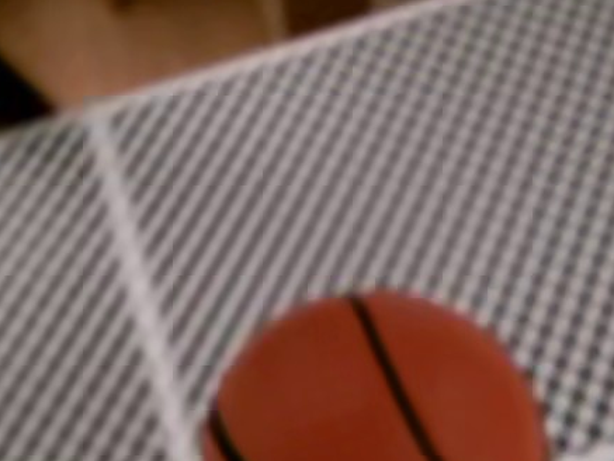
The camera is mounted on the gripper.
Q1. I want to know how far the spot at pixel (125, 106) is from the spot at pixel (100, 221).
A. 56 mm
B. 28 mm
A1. A

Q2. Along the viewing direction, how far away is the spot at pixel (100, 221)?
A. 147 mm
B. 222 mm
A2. B

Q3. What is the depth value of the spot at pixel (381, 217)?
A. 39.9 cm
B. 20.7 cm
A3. B

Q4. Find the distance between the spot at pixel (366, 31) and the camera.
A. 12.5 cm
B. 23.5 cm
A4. B

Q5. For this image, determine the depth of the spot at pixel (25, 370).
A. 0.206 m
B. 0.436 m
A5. A

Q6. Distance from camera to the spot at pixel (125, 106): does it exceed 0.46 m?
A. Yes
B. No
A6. B

